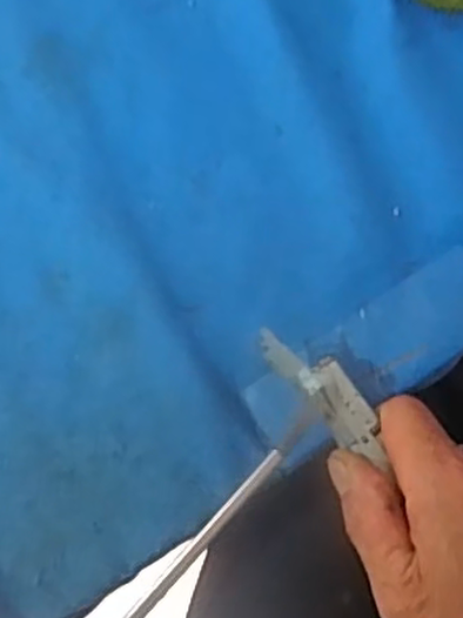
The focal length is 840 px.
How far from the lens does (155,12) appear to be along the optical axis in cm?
39.5

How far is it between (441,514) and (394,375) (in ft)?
0.222

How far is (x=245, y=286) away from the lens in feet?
1.207

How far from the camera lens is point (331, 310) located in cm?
35.7

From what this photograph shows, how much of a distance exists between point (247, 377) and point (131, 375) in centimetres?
5.3

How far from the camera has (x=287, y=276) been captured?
1.193 ft

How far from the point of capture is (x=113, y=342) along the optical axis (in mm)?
382

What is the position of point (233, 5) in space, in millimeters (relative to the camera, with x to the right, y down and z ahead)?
(2, -135, 385)

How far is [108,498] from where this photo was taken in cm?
37.6

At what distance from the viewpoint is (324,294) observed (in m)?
0.358

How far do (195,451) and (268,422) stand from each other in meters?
0.035

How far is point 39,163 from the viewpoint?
15.82 inches

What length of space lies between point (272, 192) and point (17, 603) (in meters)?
0.212

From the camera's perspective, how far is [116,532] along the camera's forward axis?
372mm

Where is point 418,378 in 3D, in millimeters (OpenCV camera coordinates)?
(80, 30, 347)

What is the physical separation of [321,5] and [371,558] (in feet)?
0.775

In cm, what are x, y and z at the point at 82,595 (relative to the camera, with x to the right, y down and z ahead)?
(-6.4, 12.6, 37.3)

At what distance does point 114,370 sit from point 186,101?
12.5 centimetres
